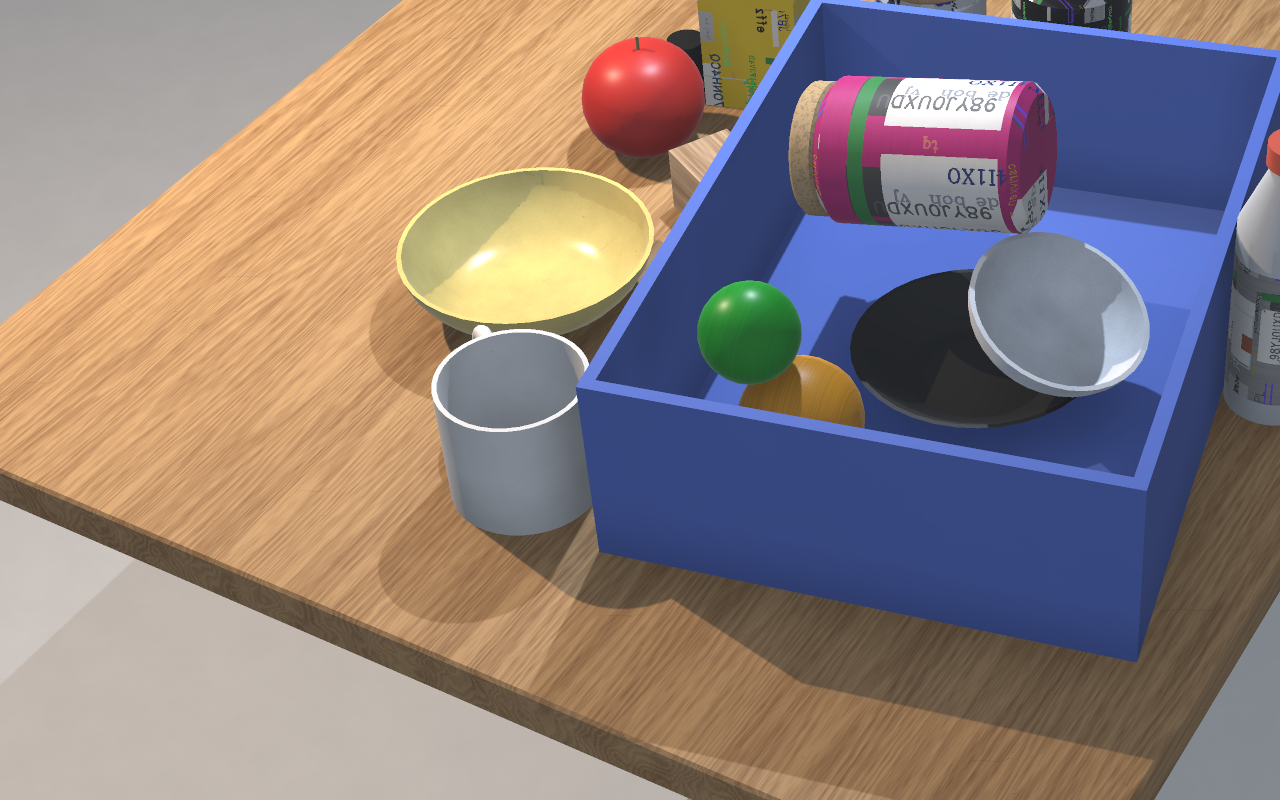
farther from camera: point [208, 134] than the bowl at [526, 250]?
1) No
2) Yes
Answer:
2) Yes
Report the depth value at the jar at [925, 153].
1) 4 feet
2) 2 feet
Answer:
1) 4 feet
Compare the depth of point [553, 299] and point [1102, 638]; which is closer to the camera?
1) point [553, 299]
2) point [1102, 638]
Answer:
2) point [1102, 638]
